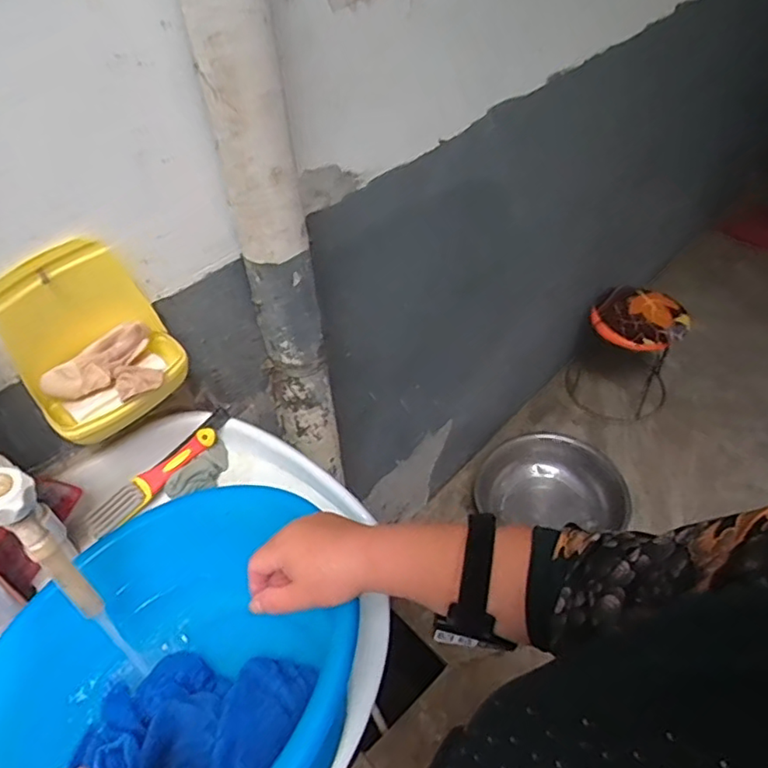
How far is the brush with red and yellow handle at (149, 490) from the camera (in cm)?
67.5
